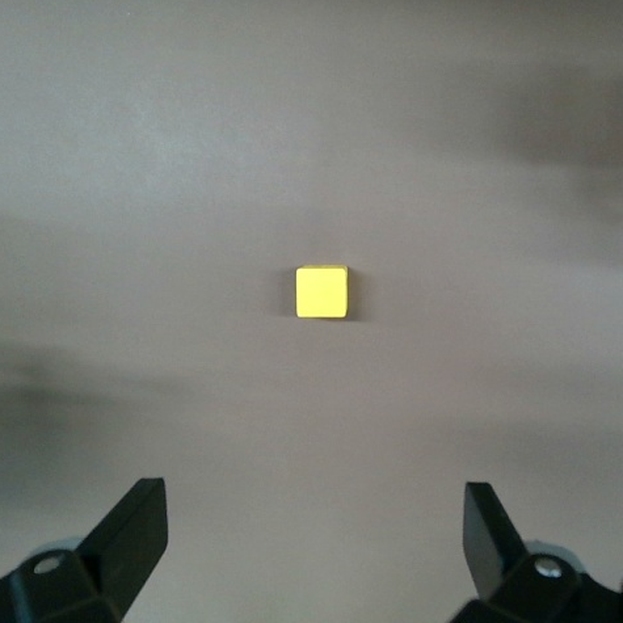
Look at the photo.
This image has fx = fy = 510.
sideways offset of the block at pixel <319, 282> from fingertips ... left: 2 cm
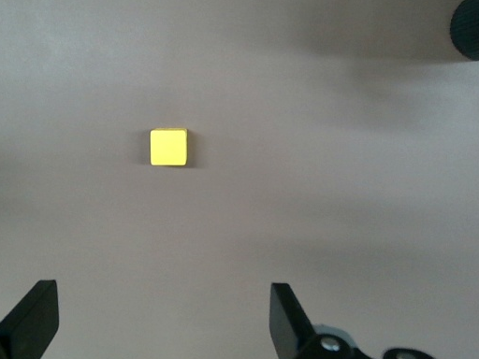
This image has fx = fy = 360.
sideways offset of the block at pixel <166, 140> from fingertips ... left: 2 cm
